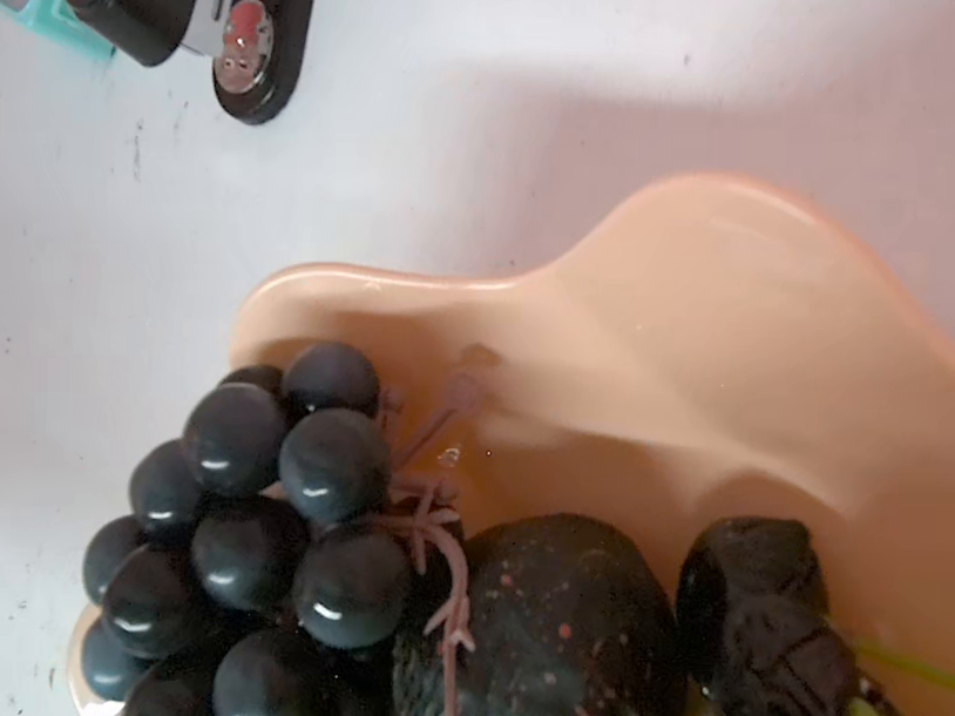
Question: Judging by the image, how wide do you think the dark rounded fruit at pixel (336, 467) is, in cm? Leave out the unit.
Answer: 1.8

